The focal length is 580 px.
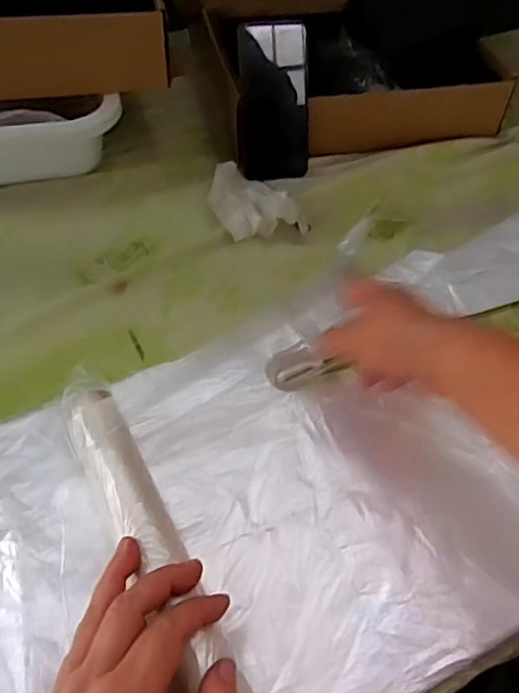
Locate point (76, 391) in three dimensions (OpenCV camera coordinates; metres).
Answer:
(-0.139, 0.034, 0.444)

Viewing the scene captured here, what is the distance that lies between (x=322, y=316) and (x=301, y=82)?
0.984ft

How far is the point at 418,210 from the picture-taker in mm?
651

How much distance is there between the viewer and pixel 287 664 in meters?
0.361

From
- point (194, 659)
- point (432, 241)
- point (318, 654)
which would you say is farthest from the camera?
point (432, 241)

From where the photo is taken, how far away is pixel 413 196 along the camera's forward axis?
0.668 m

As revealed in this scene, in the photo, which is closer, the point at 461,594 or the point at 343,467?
the point at 461,594

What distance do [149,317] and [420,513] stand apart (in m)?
0.307

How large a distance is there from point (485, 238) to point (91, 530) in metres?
0.494

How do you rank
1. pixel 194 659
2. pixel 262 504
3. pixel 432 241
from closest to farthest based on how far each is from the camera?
pixel 194 659 → pixel 262 504 → pixel 432 241

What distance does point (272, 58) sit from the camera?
2.133 feet

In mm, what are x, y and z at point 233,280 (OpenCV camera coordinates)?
(-25, -67, 587)

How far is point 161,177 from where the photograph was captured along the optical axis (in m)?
0.689

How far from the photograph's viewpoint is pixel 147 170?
2.289 ft

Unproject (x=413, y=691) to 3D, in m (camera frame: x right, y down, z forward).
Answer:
(0.096, 0.214, 0.350)

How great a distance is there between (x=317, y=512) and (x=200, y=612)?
0.121m

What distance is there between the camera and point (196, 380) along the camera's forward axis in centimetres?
48.8

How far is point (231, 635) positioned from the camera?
0.369m

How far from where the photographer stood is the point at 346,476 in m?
0.438

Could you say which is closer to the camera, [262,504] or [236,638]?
[236,638]

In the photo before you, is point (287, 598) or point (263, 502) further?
point (263, 502)

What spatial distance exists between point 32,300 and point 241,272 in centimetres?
20.6

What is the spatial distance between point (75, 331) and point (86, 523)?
0.209 meters
